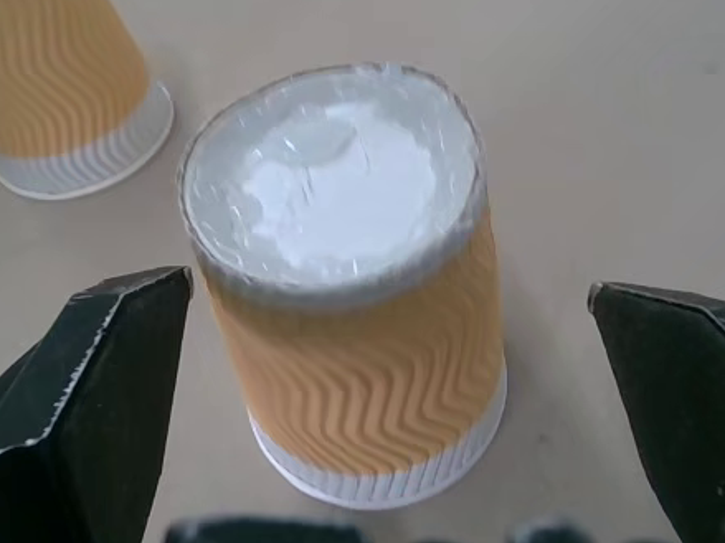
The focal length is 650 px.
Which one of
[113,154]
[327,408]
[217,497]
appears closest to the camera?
[327,408]

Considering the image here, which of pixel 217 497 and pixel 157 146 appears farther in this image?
pixel 157 146

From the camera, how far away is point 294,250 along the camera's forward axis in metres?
0.11

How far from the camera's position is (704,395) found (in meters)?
0.08

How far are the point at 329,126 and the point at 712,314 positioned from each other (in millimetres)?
72

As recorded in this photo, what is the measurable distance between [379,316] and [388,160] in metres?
0.03

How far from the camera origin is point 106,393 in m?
0.07

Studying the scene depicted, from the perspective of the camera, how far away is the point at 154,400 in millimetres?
83

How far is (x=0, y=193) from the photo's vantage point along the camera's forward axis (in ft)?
0.77

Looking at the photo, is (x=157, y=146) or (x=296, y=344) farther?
(x=157, y=146)

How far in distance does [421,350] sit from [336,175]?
0.04 meters

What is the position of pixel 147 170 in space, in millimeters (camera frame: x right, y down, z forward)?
(-78, -37, 234)

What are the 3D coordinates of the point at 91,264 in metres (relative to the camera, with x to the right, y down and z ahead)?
(-0.089, -0.002, 0.212)

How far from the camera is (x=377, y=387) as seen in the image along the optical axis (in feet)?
0.42

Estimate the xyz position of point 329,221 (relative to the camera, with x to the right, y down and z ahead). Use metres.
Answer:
(-0.006, -0.008, 0.109)

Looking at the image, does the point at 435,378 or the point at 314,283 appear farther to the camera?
the point at 435,378

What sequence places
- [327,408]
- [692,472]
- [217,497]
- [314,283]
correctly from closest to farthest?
1. [692,472]
2. [314,283]
3. [327,408]
4. [217,497]

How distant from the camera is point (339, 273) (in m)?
0.11

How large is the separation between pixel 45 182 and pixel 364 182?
0.543 feet

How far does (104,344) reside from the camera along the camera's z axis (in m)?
0.07

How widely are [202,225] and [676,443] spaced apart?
0.08 m

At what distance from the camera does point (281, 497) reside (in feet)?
0.53

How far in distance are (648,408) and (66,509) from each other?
0.07 metres
